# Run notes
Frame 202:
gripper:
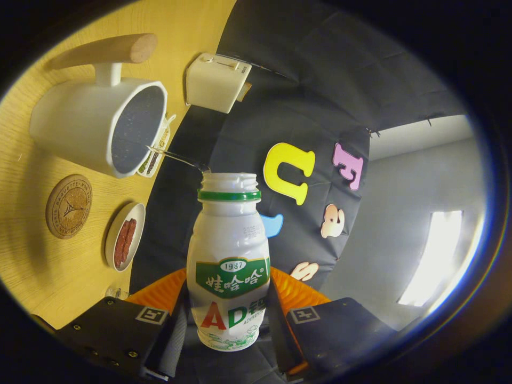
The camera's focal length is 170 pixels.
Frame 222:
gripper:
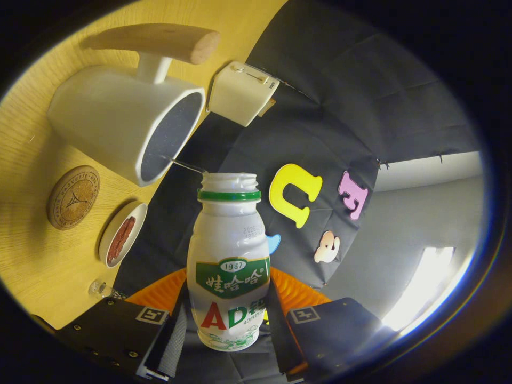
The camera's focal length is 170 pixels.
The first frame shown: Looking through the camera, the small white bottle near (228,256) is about 9.0 centimetres away.
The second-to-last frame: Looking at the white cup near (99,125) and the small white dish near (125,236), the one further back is the small white dish.
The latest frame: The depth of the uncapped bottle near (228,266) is 9.0 centimetres.
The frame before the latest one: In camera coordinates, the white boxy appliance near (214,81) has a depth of 34.6 centimetres.
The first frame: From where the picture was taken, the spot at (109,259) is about 21.4 centimetres away.
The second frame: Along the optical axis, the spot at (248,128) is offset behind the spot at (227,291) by 68.3 centimetres.
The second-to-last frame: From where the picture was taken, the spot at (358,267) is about 106.2 centimetres away.
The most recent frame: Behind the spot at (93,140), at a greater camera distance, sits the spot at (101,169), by 9.5 centimetres.
